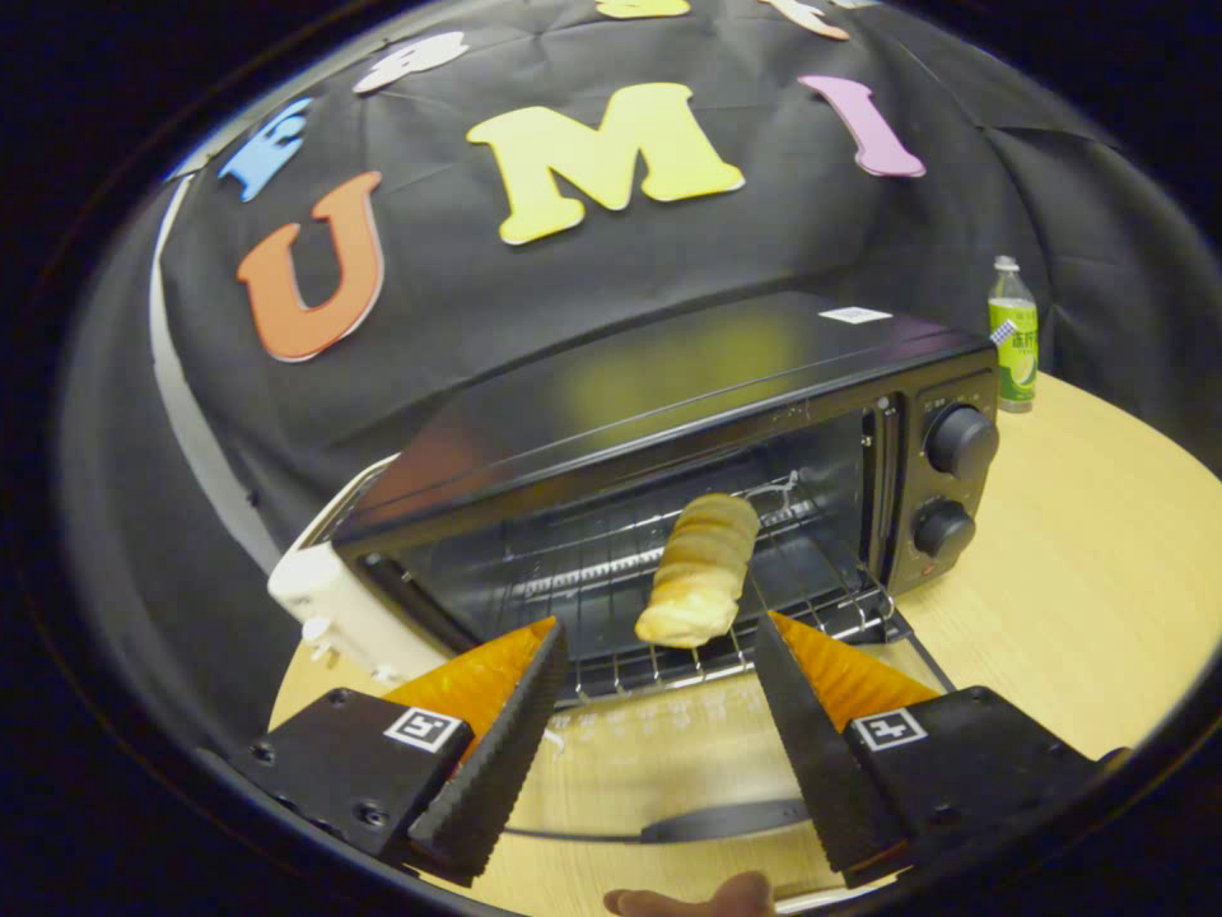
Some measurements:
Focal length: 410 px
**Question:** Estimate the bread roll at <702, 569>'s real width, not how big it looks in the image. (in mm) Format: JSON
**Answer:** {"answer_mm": 41}

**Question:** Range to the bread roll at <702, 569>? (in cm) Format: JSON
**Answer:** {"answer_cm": 17.8}

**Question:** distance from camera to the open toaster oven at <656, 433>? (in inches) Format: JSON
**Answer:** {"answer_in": 5.2}

